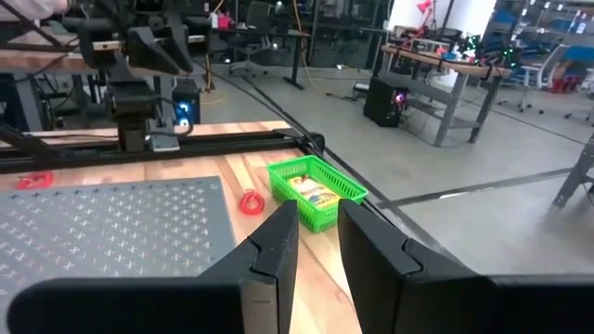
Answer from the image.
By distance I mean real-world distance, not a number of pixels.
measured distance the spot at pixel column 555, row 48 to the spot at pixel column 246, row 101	15.3 ft
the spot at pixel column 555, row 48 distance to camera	14.7 ft
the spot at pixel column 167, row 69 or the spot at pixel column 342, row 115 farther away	the spot at pixel column 342, row 115
